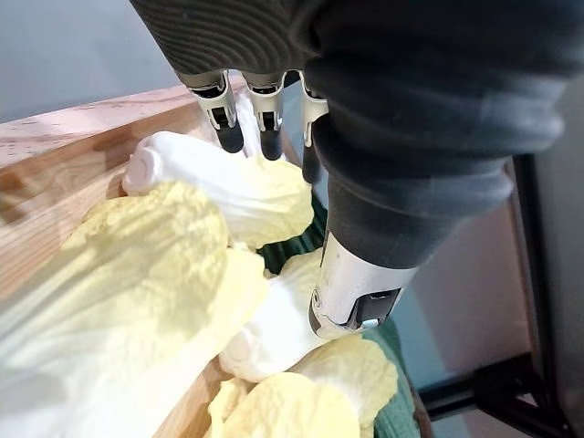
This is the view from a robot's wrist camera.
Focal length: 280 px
Input: What depth does the camera see pixel 338,160 at?
Output: 0.067 meters.
Input: Guess how far pixel 43,420 is from the lens.
Output: 0.123 meters.
Input: Which of these is closer to the viewer: pixel 273,81 or pixel 356,370?
Output: Pixel 273,81.
Input: Tell me the distance between pixel 356,370 and pixel 43,420.
Output: 0.260 meters.
Input: how far apart pixel 378,151 and pixel 338,160
Output: 0.010 meters.
Input: How far into the scene is pixel 378,151, counting from the camera?
Output: 0.061 meters.
Input: If I'm looking through this camera, how far away is pixel 398,211?
Output: 0.067 meters.
